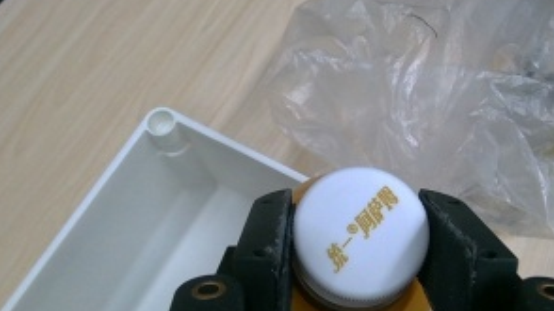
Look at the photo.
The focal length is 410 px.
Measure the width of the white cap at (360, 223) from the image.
To fit around the white cap at (360, 223), the fingers should spread 3.0 cm.
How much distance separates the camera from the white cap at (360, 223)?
In camera coordinates, the white cap at (360, 223) has a depth of 9.2 cm.
